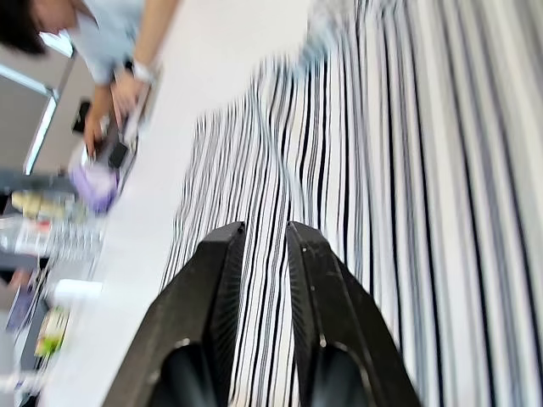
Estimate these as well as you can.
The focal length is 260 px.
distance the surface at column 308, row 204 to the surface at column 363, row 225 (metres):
0.049
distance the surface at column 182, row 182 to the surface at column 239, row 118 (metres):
0.128
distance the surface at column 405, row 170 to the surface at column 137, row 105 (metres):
0.707
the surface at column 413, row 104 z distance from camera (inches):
6.3
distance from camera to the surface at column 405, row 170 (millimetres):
152
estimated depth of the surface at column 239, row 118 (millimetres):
302
